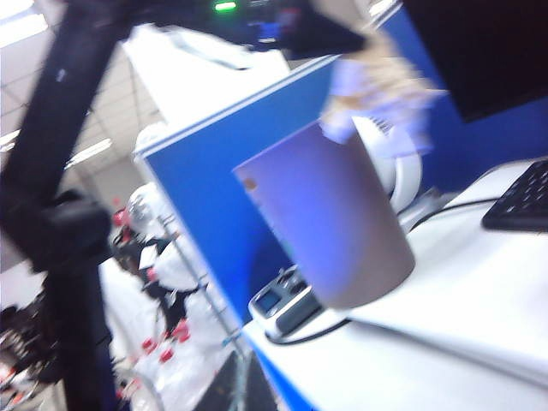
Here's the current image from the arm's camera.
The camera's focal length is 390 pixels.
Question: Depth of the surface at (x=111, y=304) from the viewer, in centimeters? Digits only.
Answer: 253.6

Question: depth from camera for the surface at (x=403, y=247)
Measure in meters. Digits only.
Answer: 0.562

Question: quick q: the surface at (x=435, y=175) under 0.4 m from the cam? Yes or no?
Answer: No.

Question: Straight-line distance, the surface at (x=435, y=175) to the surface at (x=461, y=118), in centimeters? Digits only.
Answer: 35.3

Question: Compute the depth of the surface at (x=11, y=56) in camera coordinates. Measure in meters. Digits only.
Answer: 3.109

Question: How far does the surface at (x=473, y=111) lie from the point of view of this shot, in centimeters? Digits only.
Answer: 61.7

